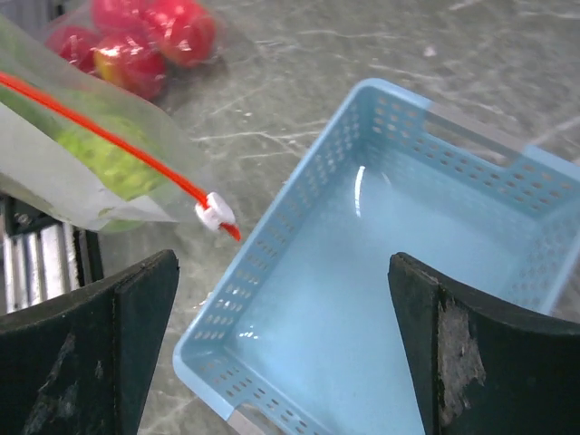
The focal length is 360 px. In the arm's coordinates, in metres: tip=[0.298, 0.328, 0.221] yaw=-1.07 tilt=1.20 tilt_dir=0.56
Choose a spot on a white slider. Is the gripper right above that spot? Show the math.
White slider: pixel (218, 213)
Spot straight below the gripper: (329, 297)
Offset right in the image ≈ -0.027 m
Offset up in the image ≈ 0.015 m
Image right, in the arm's axes = (cos(yaw), sin(yaw)) = (cos(-1.07), sin(-1.07)) = (0.480, -0.877)
Image up, in the arm's axes = (-sin(yaw), cos(yaw)) = (0.877, 0.480)
Move = offset right · image right + offset up · image up = -0.027 · (0.480, -0.877) + 0.015 · (0.877, 0.480) = (0.000, 0.031) m
New position = tip + move = (0.298, 0.328) + (0.000, 0.031) = (0.298, 0.359) m
Distance to move = √(0.000² + 0.031²) = 0.031 m
Lined up (within 0.02 m)? 0.031 ≥ 0.02, so no
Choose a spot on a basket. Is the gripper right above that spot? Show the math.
Basket: pixel (293, 343)
Spot straight below the gripper: (329, 297)
Offset right in the image ≈ -0.035 m
Offset up in the image ≈ -0.043 m
Image right, in the arm's axes = (cos(yaw), sin(yaw)) = (cos(-1.07), sin(-1.07)) = (0.480, -0.877)
Image up, in the arm's axes = (-sin(yaw), cos(yaw)) = (0.877, 0.480)
Move = offset right · image right + offset up · image up = -0.035 · (0.480, -0.877) + (-0.043) · (0.877, 0.480) = (-0.055, 0.010) m
New position = tip + move = (0.298, 0.328) + (-0.055, 0.010) = (0.243, 0.338) m
Distance to move = √((-0.055)² + 0.010²) = 0.056 m
Lined up (within 0.02 m)? 0.056 ≥ 0.02, so no
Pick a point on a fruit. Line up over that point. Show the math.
Fruit: pixel (128, 62)
Spot straight below the gripper: (329, 297)
Offset right in the image ≈ -0.210 m
Offset up in the image ≈ 0.249 m
Image right, in the arm's axes = (cos(yaw), sin(yaw)) = (cos(-1.07), sin(-1.07)) = (0.480, -0.877)
Image up, in the arm's axes = (-sin(yaw), cos(yaw)) = (0.877, 0.480)
Move = offset right · image right + offset up · image up = -0.210 · (0.480, -0.877) + 0.249 · (0.877, 0.480) = (0.118, 0.304) m
New position = tip + move = (0.298, 0.328) + (0.118, 0.304) = (0.416, 0.632) m
Distance to move = √(0.118² + 0.304²) = 0.326 m
Lined up before the move (within 0.02 m)? 0.326 ≥ 0.02, so no
